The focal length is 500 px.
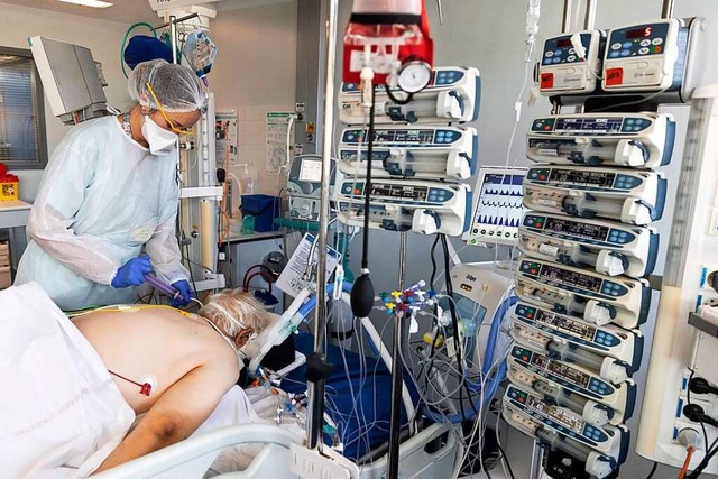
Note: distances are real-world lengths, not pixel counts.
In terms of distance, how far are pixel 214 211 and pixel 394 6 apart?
211 cm

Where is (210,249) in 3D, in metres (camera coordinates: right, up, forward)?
(-0.80, -0.05, 2.69)

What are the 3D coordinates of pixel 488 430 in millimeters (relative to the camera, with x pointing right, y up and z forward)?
(577, -849, 2238)

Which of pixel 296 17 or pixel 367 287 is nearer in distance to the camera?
pixel 367 287

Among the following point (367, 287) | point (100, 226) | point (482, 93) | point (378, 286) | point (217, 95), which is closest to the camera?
point (367, 287)

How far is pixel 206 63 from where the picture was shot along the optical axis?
2.42m

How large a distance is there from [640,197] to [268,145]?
125 inches

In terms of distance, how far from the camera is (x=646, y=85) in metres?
1.20

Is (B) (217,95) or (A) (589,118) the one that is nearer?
(A) (589,118)

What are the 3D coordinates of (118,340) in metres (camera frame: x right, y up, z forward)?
(-0.75, -0.32, 1.57)

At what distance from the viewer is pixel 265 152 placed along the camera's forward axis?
13.3 ft

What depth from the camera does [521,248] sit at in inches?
60.2

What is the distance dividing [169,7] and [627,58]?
7.41 ft

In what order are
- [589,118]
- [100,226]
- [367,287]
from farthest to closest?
1. [100,226]
2. [589,118]
3. [367,287]

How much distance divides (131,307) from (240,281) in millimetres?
1801

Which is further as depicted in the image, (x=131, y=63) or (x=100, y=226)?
(x=131, y=63)

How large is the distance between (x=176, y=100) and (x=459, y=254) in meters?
1.59

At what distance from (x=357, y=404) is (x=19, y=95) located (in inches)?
175

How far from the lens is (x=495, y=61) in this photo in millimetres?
2562

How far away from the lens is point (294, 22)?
3613 mm

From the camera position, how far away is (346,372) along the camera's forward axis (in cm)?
208

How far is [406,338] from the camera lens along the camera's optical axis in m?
2.00

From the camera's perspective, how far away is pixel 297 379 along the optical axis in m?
2.08
